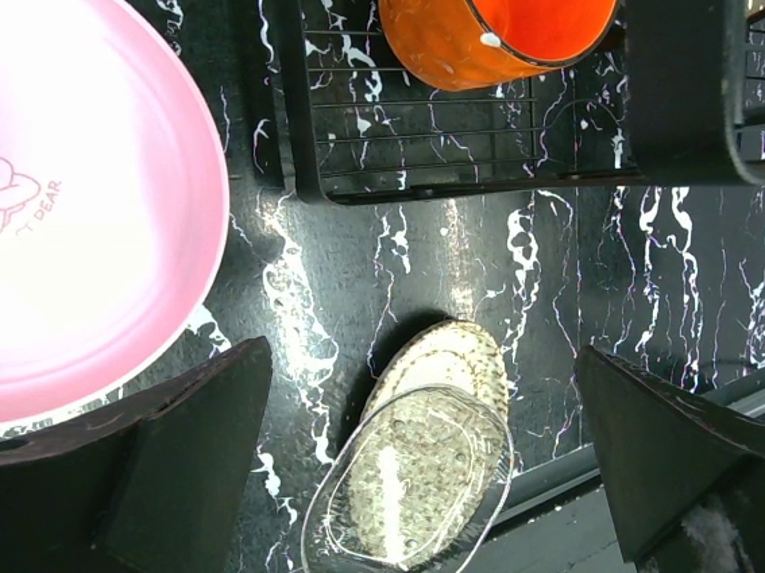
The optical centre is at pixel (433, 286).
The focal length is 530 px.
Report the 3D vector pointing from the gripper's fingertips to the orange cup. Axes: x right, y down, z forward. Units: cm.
[1.6, -12.5, 6.0]

